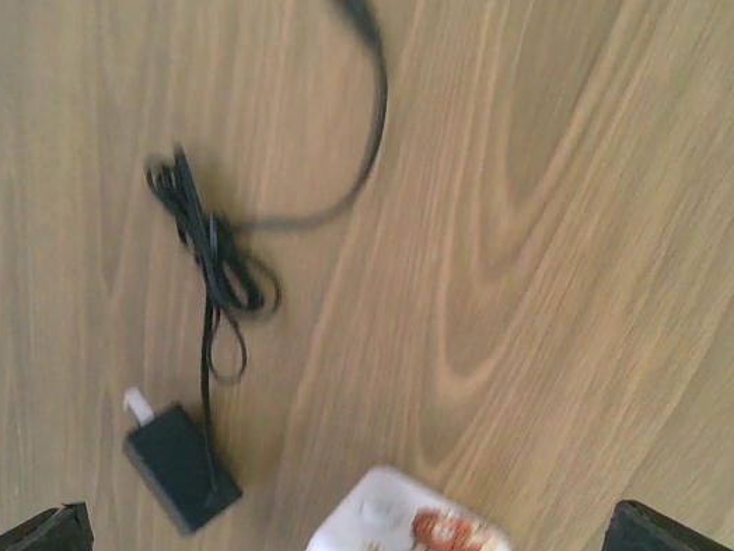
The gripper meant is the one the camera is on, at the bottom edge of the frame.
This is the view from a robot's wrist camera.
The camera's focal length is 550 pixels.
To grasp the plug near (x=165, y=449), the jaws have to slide left.
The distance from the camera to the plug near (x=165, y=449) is 22.2 centimeters.
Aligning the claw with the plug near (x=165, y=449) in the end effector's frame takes 7.1 centimeters left and 6.3 centimeters down.
